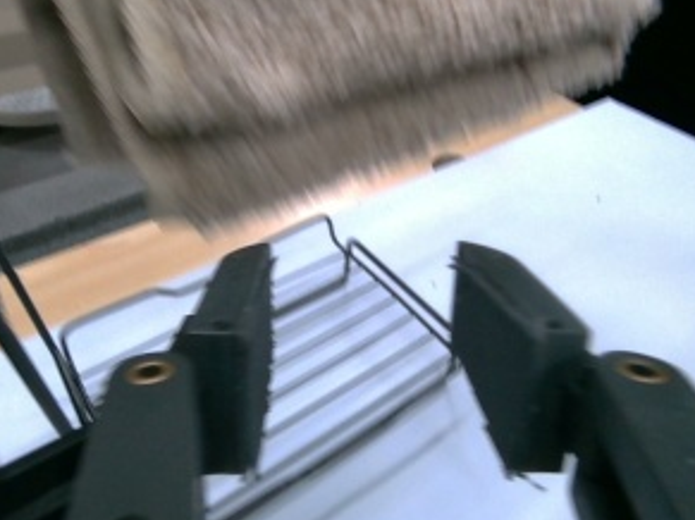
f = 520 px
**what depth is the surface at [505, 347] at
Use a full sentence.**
The surface at [505, 347] lies at roughly 8.2 cm from the camera.

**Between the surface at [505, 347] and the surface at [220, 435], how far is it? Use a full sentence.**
A string stretched from the surface at [220, 435] to the surface at [505, 347] would measure 4.6 cm.

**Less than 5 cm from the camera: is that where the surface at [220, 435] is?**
No

